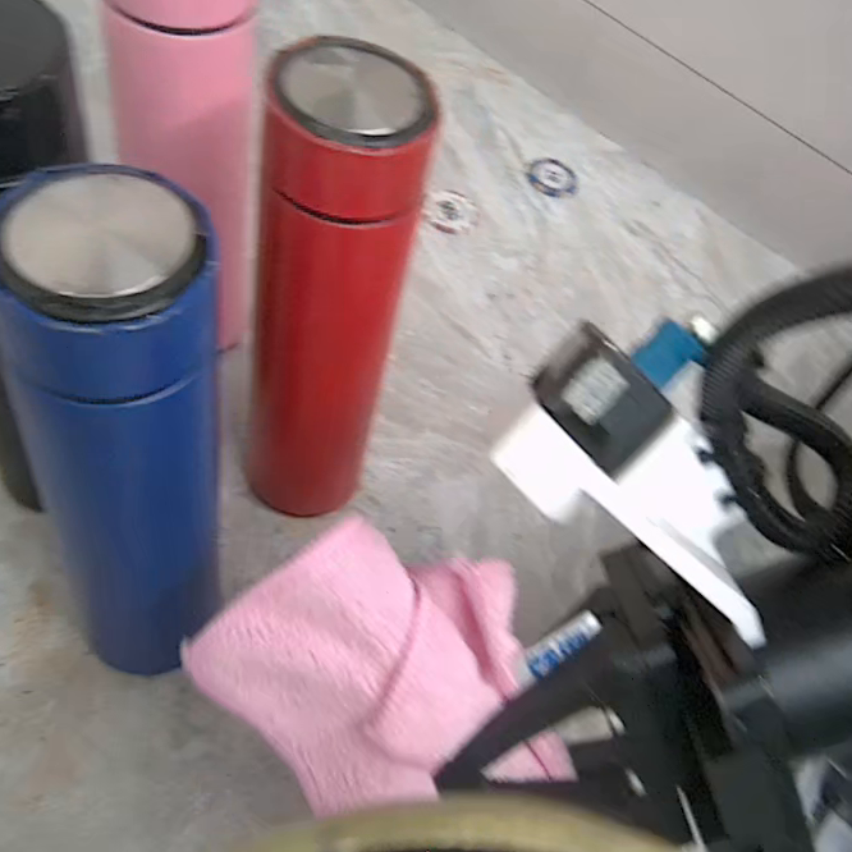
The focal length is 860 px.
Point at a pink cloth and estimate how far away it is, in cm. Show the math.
Pixel: (362, 658)
Edges: (276, 751), (481, 562)
Size in the image = √((481 − 276)² + (751 − 562)²) = 279 px
True size ≈ 8.8 cm
Distance = focal length × true size ÷ size in the image = 860 × 8.8 ÷ 279 = 27.1 cm
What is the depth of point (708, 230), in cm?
65.9
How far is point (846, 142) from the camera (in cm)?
65.0
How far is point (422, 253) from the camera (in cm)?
58.0
